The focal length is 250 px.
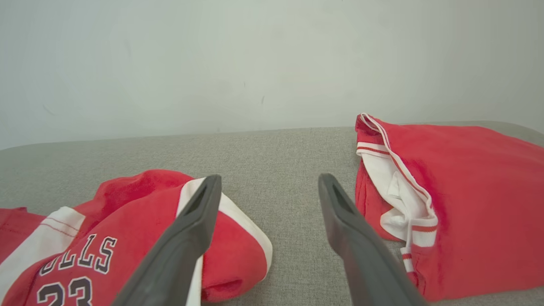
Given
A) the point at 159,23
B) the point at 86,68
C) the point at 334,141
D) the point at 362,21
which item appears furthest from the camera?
the point at 86,68

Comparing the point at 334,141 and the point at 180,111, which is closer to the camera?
the point at 334,141

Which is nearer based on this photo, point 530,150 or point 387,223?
point 387,223

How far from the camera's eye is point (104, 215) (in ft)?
0.621

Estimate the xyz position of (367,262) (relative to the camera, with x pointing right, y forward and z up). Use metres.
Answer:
(0.026, 0.067, -0.030)

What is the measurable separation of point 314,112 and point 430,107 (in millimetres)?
224

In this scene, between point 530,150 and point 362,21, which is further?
point 362,21

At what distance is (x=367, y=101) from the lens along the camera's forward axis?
480 millimetres

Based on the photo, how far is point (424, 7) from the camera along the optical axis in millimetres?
385

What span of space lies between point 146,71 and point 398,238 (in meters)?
0.537

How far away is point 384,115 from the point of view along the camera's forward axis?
49.0cm

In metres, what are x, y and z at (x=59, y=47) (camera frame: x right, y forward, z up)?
(-0.448, 0.506, 0.222)

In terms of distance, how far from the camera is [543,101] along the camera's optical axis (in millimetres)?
427

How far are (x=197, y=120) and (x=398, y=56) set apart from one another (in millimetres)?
424

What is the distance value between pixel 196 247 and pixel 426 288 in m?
0.143

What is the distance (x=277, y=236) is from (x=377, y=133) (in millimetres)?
148

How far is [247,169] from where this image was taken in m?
0.285

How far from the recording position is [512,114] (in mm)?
450

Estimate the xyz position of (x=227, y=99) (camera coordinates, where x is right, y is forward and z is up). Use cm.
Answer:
(-9.4, 52.0, 11.3)

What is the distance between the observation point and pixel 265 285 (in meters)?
0.169

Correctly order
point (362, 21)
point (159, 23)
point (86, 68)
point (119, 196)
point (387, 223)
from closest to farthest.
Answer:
1. point (387, 223)
2. point (119, 196)
3. point (362, 21)
4. point (159, 23)
5. point (86, 68)

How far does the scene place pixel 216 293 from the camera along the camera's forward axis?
0.451 feet

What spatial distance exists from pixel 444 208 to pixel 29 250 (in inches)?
11.38
